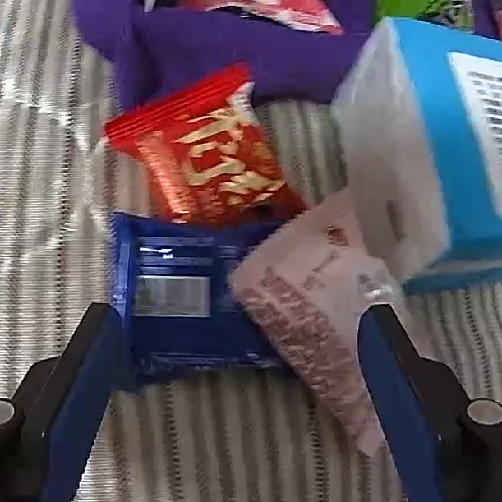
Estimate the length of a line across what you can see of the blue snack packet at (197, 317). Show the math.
Real span ≈ 4.4 cm
Opposite edges: (194, 225), (199, 371)
Span in pixels = √((199 − 194)² + (371 − 225)²) = 146 px
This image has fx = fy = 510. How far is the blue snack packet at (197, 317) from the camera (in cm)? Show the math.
Depth = focal length × real span ÷ span in pixels = 510 × 4.4 ÷ 146 = 15.4 cm
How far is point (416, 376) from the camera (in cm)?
8.6
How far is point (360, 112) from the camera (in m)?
0.186
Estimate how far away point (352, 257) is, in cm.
15.5
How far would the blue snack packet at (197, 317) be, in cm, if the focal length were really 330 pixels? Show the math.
Depth = focal length × real span ÷ span in pixels = 330 × 4.4 ÷ 146 = 9.9 cm
